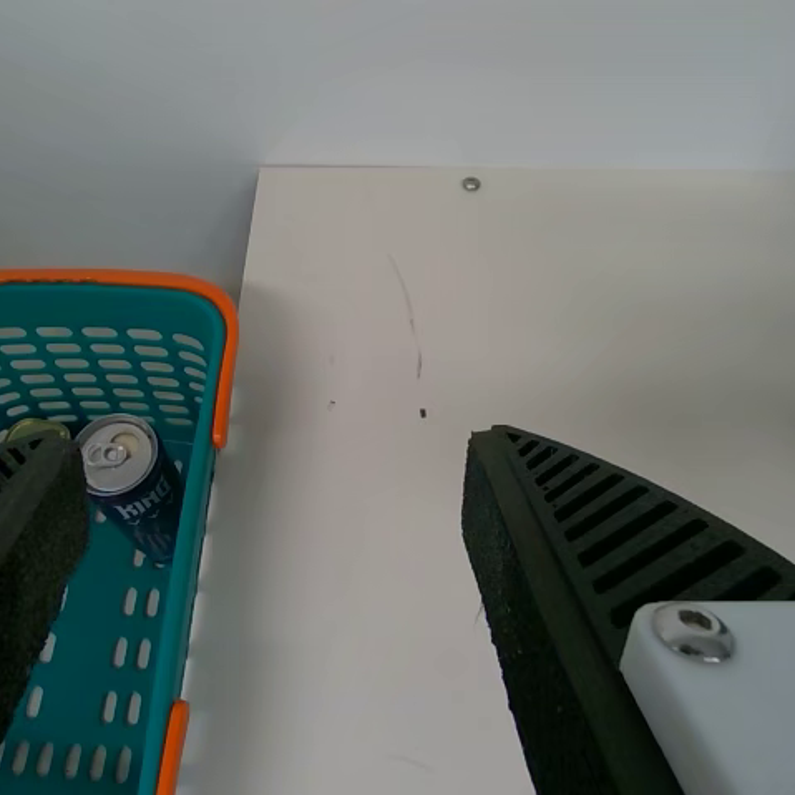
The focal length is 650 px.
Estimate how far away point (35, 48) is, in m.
0.450
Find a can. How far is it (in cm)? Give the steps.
Pixel: (131, 477)
Opposite edges: (102, 507), (174, 467)
Apparent span = √((174 - 102)² + (507 - 467)²) = 82 px
Real span ≈ 5.0 cm
Depth = focal length × real span / apparent span = 650 × 5.0 / 82 = 39.6 cm
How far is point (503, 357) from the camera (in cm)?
42.7
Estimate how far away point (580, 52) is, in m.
0.429
